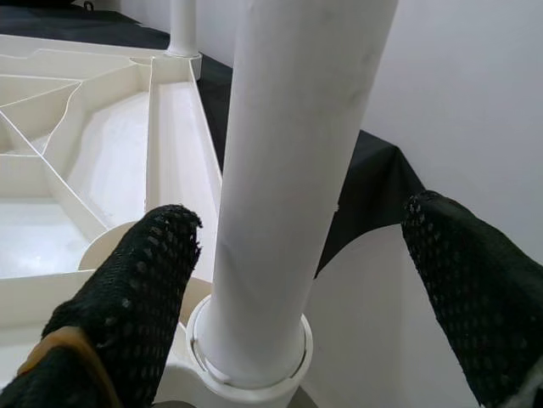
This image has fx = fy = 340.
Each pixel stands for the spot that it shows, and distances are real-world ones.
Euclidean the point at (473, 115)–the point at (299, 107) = 40.9cm.
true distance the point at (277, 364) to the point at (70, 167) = 22.4cm.
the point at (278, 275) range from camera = 9.5cm.
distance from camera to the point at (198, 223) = 9.1cm.
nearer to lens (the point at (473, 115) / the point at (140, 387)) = The point at (140, 387).
